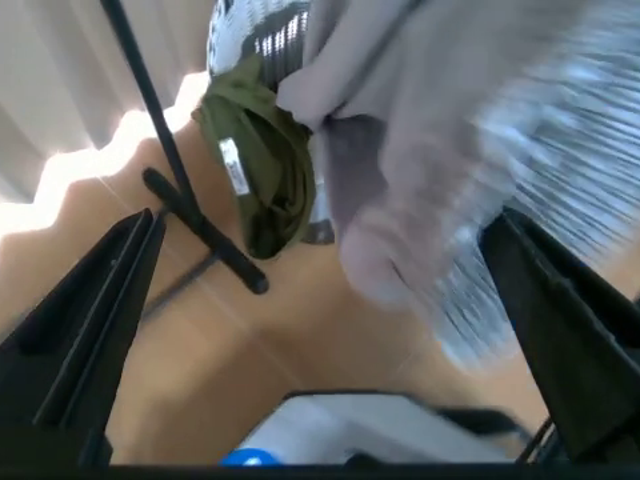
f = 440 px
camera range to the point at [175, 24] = 865 mm
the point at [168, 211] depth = 941 mm
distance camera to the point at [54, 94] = 775 mm
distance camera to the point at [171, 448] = 744 mm
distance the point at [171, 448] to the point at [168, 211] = 482 mm
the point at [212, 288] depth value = 870 mm
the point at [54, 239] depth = 875 mm
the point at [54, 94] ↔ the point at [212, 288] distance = 478 mm
